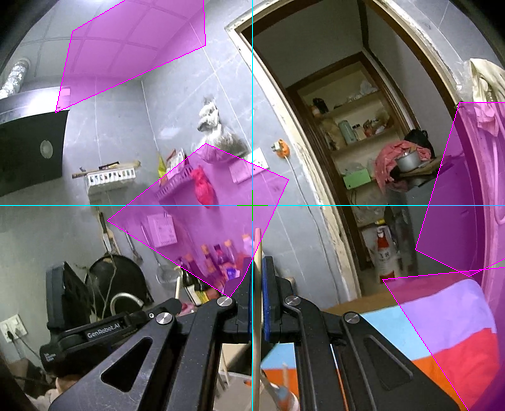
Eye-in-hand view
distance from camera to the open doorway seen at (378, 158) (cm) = 139
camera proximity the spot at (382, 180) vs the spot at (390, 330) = spot at (390, 330)
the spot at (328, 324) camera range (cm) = 7
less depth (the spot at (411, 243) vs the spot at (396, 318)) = spot at (396, 318)
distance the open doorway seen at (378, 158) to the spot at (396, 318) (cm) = 153
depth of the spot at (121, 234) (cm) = 76
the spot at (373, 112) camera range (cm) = 147
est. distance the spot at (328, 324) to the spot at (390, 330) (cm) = 38
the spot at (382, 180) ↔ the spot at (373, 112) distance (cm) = 73
